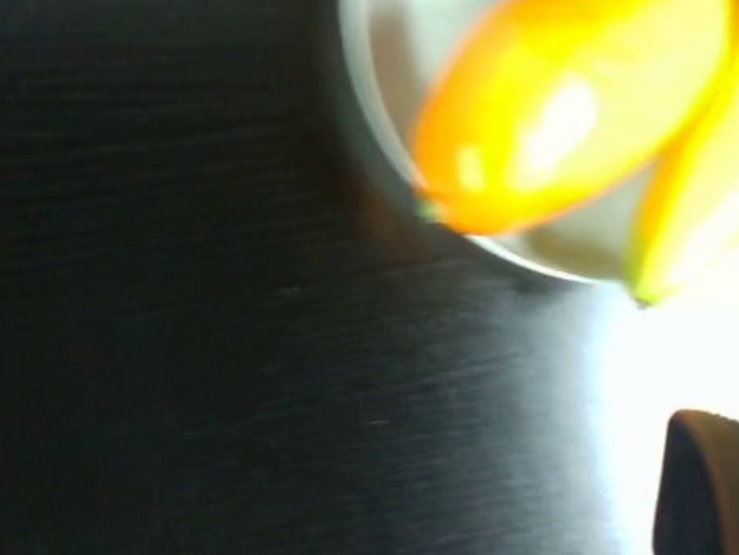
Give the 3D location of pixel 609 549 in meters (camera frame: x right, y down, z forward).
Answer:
(0.078, 0.088, 0.317)

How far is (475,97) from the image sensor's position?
0.26 metres

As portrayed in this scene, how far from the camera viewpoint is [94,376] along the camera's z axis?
301 millimetres

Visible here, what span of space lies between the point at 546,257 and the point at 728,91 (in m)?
0.07

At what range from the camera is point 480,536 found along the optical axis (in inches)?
12.28

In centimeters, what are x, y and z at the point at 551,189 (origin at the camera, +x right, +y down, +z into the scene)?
(4.8, -2.3, 25.9)

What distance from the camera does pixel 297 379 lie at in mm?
308

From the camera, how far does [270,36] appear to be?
317 mm

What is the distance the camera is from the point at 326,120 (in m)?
0.32

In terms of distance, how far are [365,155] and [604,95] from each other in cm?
8.7

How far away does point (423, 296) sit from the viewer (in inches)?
12.38

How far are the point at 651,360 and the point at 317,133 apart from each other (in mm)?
133

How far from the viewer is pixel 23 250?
30.1 cm

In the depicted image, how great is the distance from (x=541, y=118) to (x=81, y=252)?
14.7 cm

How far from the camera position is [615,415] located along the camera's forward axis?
0.32m

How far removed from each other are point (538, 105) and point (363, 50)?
8.4 centimetres

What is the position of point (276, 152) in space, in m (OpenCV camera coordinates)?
(-0.030, -0.040, 0.314)

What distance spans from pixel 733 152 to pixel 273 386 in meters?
0.15
